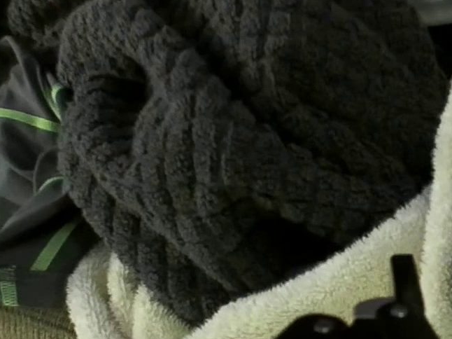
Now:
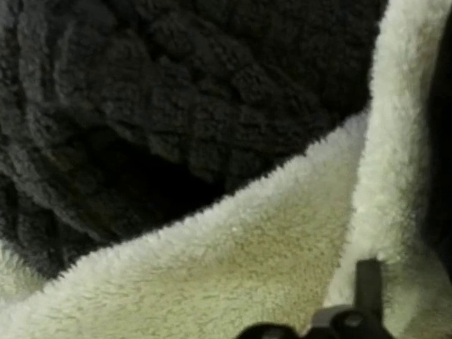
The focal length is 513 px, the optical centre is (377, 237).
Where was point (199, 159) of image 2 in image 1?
[318, 219]
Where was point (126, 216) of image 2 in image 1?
[253, 269]
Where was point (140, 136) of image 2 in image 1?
[277, 204]
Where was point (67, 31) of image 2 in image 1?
[229, 131]
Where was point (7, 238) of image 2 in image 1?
[158, 290]
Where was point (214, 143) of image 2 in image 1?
[331, 206]
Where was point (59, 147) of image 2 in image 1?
[216, 216]
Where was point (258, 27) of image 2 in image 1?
[357, 114]
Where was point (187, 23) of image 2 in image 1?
[308, 116]
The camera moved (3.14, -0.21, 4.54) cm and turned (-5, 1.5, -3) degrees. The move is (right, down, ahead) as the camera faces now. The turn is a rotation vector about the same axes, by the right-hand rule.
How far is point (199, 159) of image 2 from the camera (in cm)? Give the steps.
Match in image 1: (318, 219)
Lens distortion: small
With the camera's turn undone = (318, 219) rotated by (5, -1.5, 3) degrees = (306, 170)
Parallax in x = 306 - 199 = 107 px
Pixels from centre = 306 - 377 = -71 px
Depth = (focal length * move right - pixels from centre * move ahead) / parallax = (513 * 3.14 - (-71) * 4.54) / 107 = (1610.82 - (-322.34)) / 107 = 1933.16 / 107 = 18.1 cm
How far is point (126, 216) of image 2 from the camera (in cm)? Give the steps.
Match in image 1: (253, 269)
Lens distortion: small
With the camera's turn undone = (253, 269) rotated by (5, -1.5, 3) degrees = (238, 217)
Parallax in x = 238 - 126 = 112 px
Pixels from centre = 238 - 377 = -139 px
Depth = (focal length * move right - pixels from centre * move ahead) / parallax = (513 * 3.14 - (-139) * 4.54) / 112 = (1610.82 - (-631.06)) / 112 = 2241.88 / 112 = 20.0 cm
